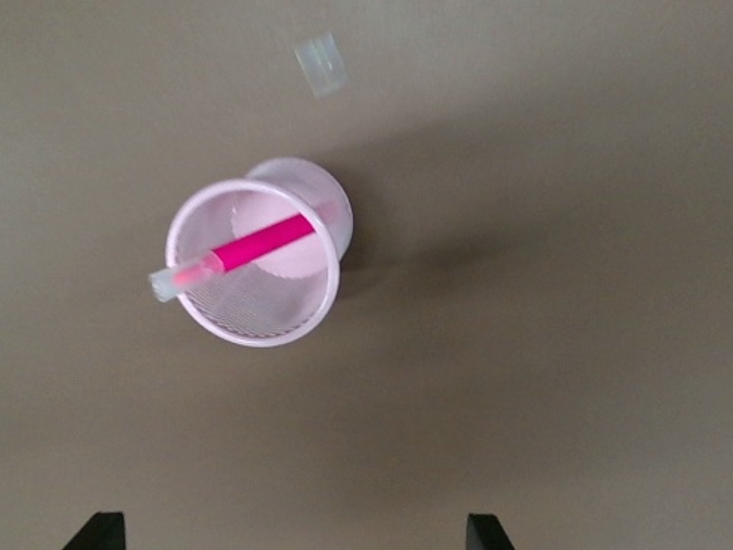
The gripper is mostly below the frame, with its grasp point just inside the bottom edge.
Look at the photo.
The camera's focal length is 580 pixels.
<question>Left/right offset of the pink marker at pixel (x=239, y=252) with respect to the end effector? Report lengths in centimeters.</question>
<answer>left by 4.1</answer>
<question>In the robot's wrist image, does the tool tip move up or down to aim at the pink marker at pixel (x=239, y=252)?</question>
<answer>up</answer>
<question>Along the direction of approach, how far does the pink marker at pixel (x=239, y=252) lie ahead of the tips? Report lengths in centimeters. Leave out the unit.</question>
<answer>15.0</answer>
